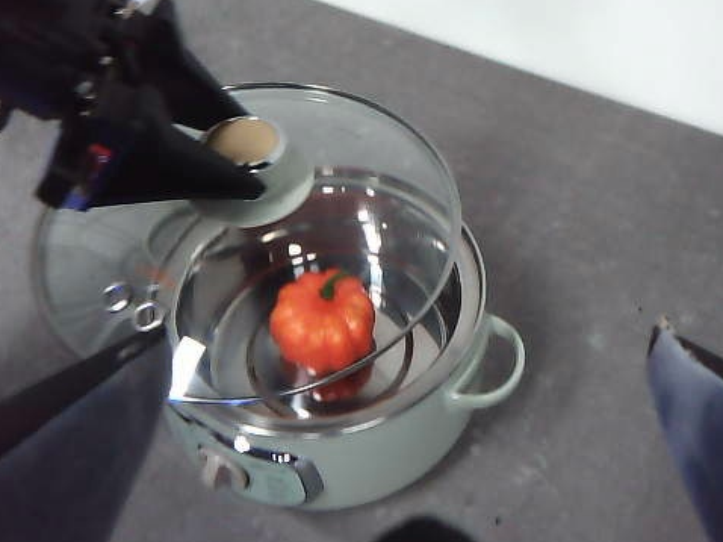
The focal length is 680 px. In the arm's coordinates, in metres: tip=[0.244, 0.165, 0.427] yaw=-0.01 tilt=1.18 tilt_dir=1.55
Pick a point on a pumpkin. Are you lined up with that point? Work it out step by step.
Pumpkin: at (322, 321)
Going straight down, the gripper lands: below the picture
Offset right in the picture ≈ -0.051 m
Offset up in the picture ≈ 0.230 m
Picture right, in the arm's axes = (cos(yaw), sin(yaw)) = (cos(-0.01), sin(-0.01)) = (1.000, -0.010)
Picture up, in the arm's axes = (-sin(yaw), cos(yaw)) = (0.010, 1.000)
Move = offset right × picture right + offset up × picture up = -0.051 × (1.000, -0.010) + 0.230 × (0.010, 1.000) = (-0.049, 0.231) m
Target = tip + move = (0.244, 0.165) + (-0.049, 0.231) = (0.195, 0.396) m
Length of the move = √((-0.049)² + 0.231²) = 0.236 m
Lined up (within 0.02 m)? 0.236 ≥ 0.02, so no
